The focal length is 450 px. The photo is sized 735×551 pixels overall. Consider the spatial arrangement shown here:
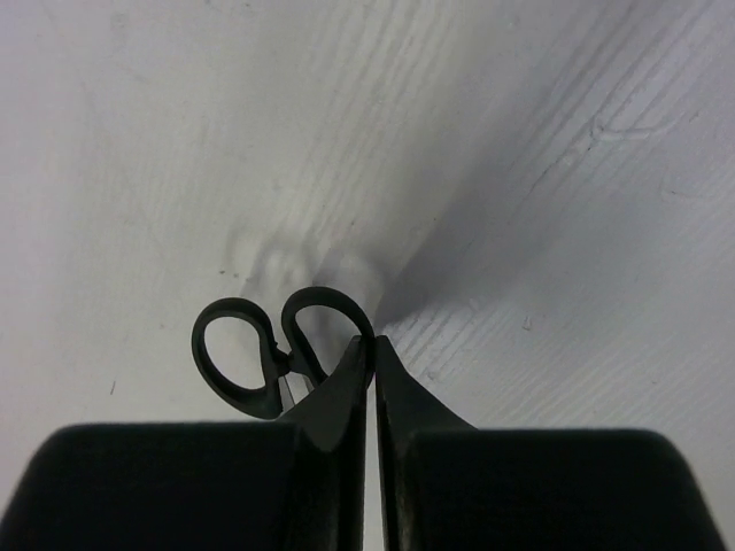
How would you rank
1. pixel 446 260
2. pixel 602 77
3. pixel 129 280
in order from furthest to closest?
pixel 129 280 → pixel 446 260 → pixel 602 77

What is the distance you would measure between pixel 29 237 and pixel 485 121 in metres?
0.17

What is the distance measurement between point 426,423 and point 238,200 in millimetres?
101

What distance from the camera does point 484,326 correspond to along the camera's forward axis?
0.493 feet

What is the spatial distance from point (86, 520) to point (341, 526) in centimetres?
4.0

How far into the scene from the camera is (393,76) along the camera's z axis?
120mm

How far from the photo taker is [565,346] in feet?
0.48

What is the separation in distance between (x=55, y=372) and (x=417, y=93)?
0.674ft

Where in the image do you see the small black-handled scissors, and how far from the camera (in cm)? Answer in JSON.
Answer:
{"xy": [236, 356], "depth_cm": 18.0}

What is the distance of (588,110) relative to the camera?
0.375ft

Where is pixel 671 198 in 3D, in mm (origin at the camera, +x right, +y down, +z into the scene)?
(79, -23, 120)

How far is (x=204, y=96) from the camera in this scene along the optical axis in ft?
0.43

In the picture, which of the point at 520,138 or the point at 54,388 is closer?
the point at 520,138

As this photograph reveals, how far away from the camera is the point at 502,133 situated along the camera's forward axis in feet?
0.40

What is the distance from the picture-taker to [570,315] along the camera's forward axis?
0.467 ft

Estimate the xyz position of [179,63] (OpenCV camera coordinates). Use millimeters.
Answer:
(-57, -63, 129)

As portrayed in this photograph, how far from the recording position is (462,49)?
0.11 metres

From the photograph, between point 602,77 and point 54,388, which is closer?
point 602,77
